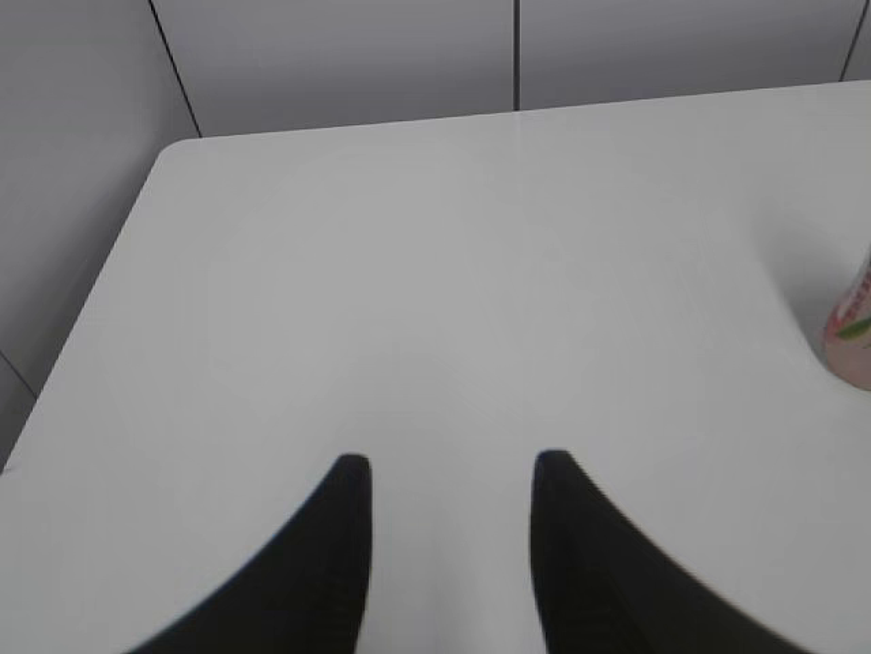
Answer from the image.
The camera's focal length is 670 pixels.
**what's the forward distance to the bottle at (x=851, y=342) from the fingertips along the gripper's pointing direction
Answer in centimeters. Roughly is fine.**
Looks like 30 cm.

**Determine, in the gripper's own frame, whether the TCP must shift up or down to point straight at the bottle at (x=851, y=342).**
The gripper should go down.

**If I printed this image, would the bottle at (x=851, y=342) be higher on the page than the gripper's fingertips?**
Yes.

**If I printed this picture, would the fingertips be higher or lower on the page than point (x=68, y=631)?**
The fingertips are higher in the picture.

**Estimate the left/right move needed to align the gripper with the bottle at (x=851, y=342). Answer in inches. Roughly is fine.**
10 in to the right.

